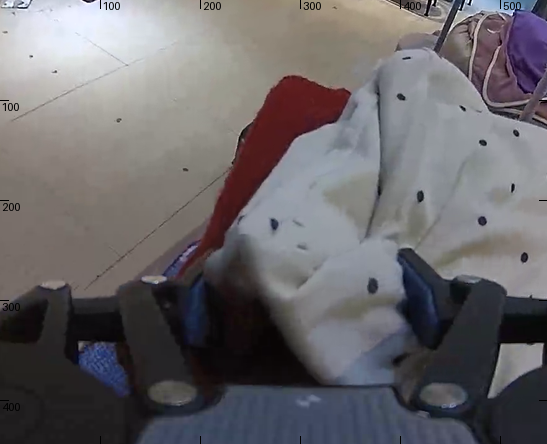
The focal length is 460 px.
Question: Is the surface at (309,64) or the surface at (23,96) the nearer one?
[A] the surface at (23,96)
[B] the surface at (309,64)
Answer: [A]

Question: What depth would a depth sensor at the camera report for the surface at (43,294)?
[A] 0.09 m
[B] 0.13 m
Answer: [A]

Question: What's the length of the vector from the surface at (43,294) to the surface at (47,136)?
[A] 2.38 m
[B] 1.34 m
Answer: [B]

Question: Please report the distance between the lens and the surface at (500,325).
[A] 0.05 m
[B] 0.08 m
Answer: [B]

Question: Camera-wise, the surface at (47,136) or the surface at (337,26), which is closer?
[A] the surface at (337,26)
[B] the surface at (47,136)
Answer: [B]

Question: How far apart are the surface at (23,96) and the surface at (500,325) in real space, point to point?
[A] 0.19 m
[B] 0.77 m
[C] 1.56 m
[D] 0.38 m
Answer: [C]

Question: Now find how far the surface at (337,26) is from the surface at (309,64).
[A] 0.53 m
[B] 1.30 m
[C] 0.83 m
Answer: [A]

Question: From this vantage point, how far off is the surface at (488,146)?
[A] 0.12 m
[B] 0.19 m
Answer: [B]

